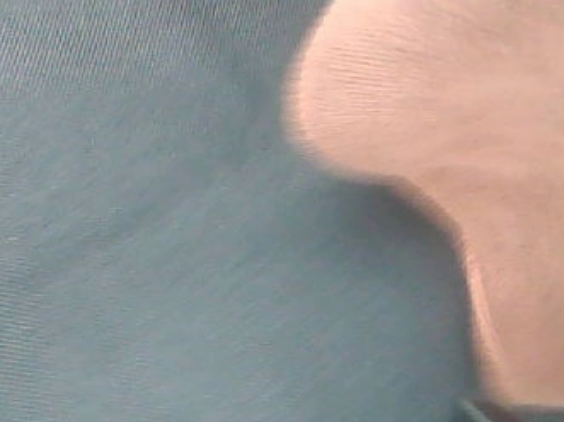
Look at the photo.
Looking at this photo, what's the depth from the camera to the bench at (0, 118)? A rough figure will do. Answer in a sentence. Seen from the camera, the bench at (0, 118) lies at a depth of 331 mm.
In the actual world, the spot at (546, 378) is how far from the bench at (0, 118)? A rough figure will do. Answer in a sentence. The spot at (546, 378) and the bench at (0, 118) sit about 246 mm from each other.
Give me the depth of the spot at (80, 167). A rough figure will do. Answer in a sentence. The camera is separated from the spot at (80, 167) by 336 mm.
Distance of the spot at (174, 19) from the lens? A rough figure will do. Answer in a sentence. The estimated depth of the spot at (174, 19) from the camera is 368 mm.
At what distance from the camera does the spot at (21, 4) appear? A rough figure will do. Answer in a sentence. Along the camera's viewing axis, the spot at (21, 4) is 348 mm out.
